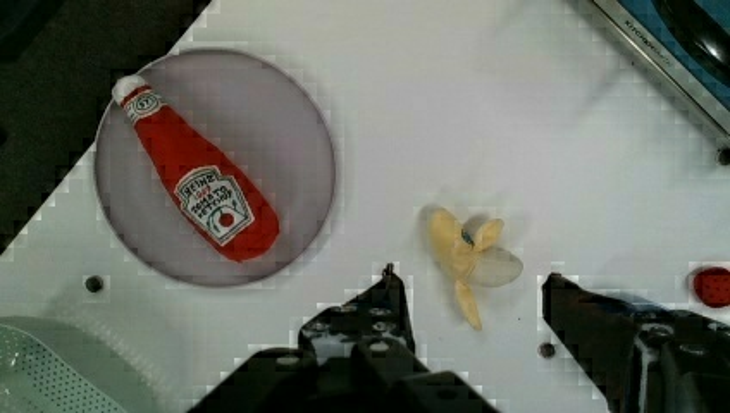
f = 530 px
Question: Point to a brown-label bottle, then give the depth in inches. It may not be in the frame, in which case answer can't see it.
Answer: can't see it

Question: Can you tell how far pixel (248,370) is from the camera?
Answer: 4.0 inches.

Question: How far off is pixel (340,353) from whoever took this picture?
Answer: 4.4 inches.

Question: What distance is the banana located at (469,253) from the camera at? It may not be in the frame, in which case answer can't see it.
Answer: 21.7 inches.

